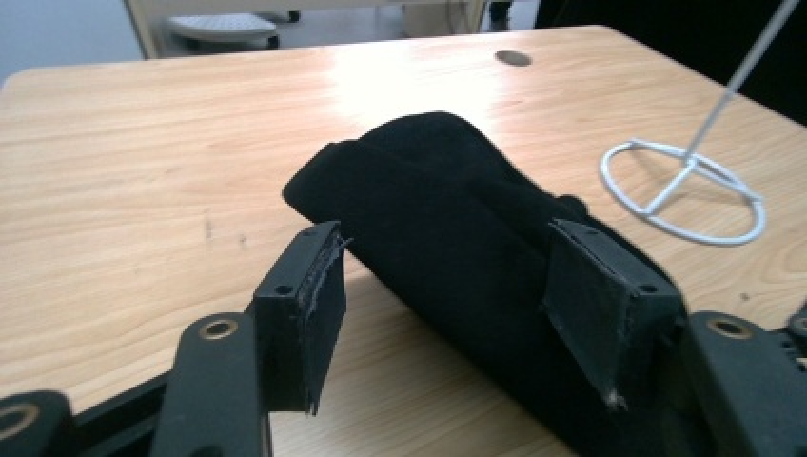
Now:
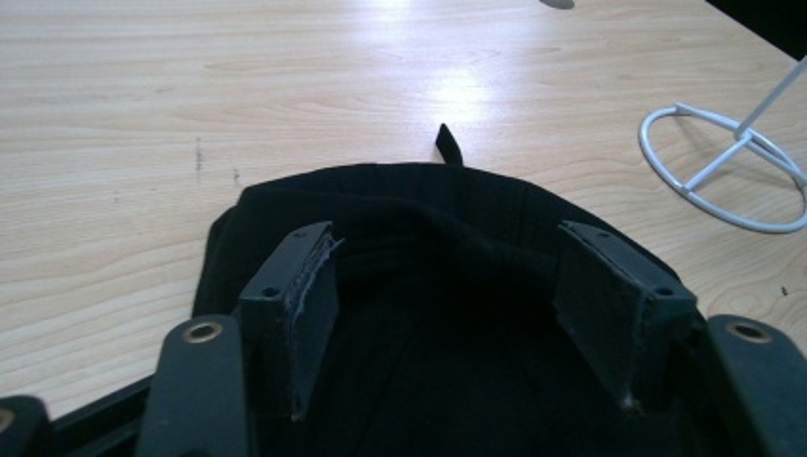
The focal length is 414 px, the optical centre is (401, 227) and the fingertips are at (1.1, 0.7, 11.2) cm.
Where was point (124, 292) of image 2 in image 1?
[150, 351]
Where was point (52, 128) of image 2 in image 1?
[76, 213]
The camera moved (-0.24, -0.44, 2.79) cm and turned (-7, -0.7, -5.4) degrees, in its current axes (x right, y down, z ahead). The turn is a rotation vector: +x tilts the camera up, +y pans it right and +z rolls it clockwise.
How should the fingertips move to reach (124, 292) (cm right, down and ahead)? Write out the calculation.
Same point in image 1: (150, 351)
Lens distortion: small
Corrected for the turn = (150, 351) rotated by (7, 0.7, 5.4) degrees = (155, 274)
Disparity in x = 155 - 124 = 31 px
Pixels from centre = 155 - 401 = -246 px
Depth = (focal length * move right - pixels from centre * move ahead) / disparity = (414 * (-0.24) - (-246) * 2.79) / 31 = (-99.36 - (-686.34)) / 31 = 586.98 / 31 = 18.9 cm
Right of the camera: about -12.8 cm
Down from the camera: about 3.0 cm
From the fingertips = (right, down, depth) - fingertips = (-12.8, 3.0, 18.9) - (1.1, 0.7, 11.2) = (-13.9, 2.3, 7.7) cm
Is that point where the fingertips would close? no
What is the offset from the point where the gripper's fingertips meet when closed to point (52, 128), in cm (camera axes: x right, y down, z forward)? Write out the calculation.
Same point in image 1: (76, 213)
Lens distortion: small
Corrected for the turn = (76, 213) rotated by (7, 0.7, 5.4) degrees = (84, 132)
Disparity in x = 84 - 52 = 32 px
Pixels from centre = 84 - 401 = -317 px
Depth = (focal length * move right - pixels from centre * move ahead) / disparity = (414 * (-0.24) - (-317) * 2.79) / 32 = (-99.36 - (-884.43)) / 32 = 785.07 / 32 = 24.5 cm
Right of the camera: about -21.0 cm
Down from the camera: about -6.0 cm
From the fingertips = (right, down, depth) - fingertips = (-21.0, -6.0, 24.5) - (1.1, 0.7, 11.2) = (-22.1, -6.7, 13.3) cm
Is that point where the fingertips would close? no
